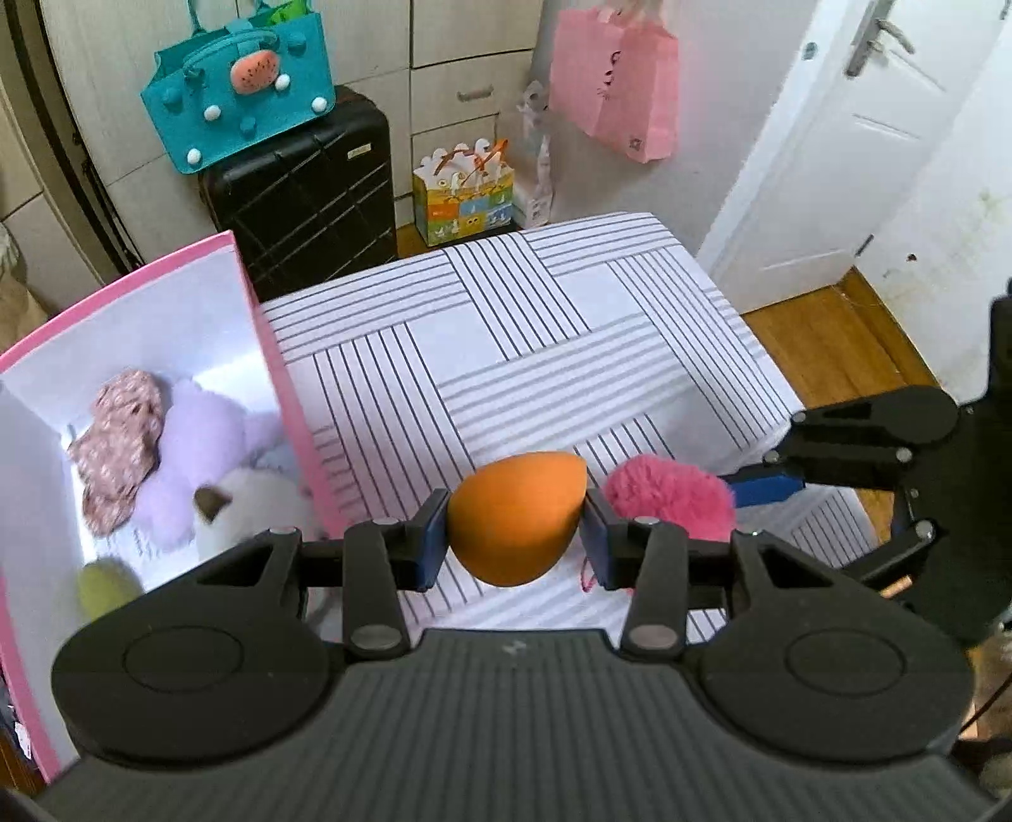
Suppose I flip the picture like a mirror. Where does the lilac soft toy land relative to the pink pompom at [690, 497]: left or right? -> Right
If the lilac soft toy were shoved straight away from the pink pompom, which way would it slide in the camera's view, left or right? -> Left
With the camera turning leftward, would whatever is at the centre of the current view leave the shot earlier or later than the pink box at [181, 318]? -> Earlier
